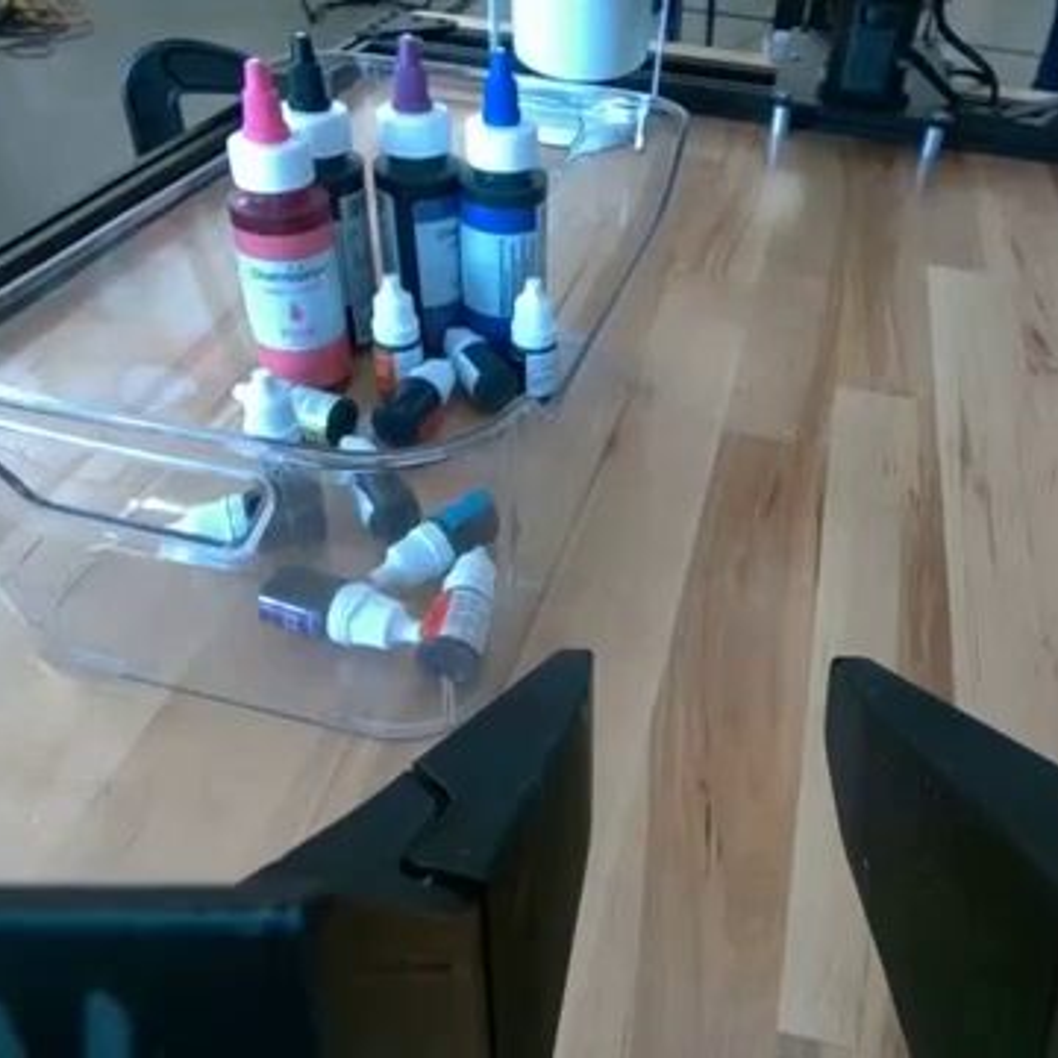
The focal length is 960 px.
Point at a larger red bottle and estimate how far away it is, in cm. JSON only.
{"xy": [277, 221], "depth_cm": 33.3}
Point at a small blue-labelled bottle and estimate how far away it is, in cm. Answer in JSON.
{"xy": [501, 177], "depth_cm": 35.7}
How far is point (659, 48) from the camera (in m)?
0.65
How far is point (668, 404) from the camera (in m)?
0.40
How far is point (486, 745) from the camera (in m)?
0.08
